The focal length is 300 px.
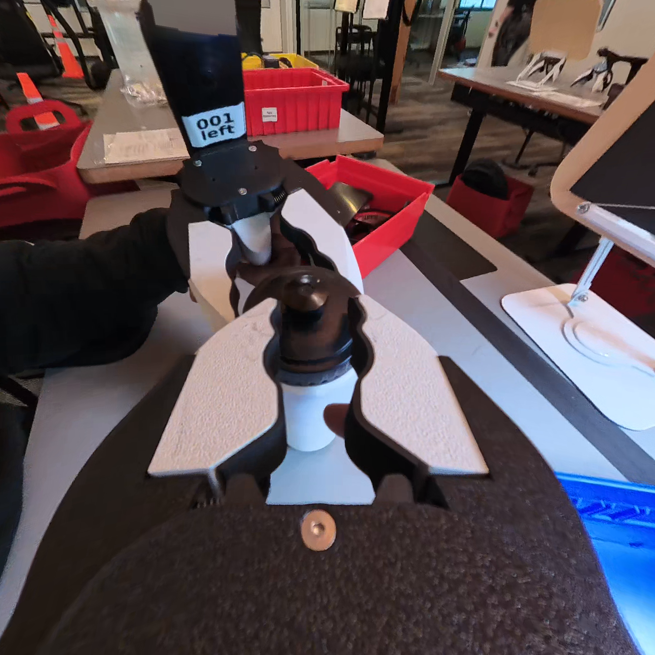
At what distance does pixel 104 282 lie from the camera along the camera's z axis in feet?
1.025

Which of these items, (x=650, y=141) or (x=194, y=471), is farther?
(x=650, y=141)

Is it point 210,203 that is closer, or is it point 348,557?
point 348,557

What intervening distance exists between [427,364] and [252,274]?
0.633 feet

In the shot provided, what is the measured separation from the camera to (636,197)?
324 mm

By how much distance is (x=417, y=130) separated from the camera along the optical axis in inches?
133.26

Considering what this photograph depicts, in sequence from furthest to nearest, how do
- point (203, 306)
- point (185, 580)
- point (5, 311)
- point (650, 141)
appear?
1. point (650, 141)
2. point (5, 311)
3. point (203, 306)
4. point (185, 580)

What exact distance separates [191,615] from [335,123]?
102.9 cm

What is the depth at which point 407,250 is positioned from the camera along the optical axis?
0.563m

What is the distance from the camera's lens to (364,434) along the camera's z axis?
71 millimetres

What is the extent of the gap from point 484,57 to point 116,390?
226.27 inches

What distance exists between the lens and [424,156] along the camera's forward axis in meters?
2.851

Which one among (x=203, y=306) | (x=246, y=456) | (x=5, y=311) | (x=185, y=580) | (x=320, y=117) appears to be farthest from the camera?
(x=320, y=117)

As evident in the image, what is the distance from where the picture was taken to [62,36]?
14.162 feet

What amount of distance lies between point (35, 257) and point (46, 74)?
14.598ft

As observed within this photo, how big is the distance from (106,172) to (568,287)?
3.061ft

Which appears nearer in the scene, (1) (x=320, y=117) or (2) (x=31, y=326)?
(2) (x=31, y=326)

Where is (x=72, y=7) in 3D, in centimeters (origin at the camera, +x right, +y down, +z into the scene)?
(-390.9, -491.0, 432.1)

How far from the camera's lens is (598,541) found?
27.7 cm

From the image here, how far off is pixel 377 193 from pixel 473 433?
0.589 metres

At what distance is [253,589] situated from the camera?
4.4 centimetres

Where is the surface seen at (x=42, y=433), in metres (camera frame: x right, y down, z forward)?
(-0.306, 0.112, 0.312)

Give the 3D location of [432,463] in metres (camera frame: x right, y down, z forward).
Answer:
(0.022, 0.028, 0.064)
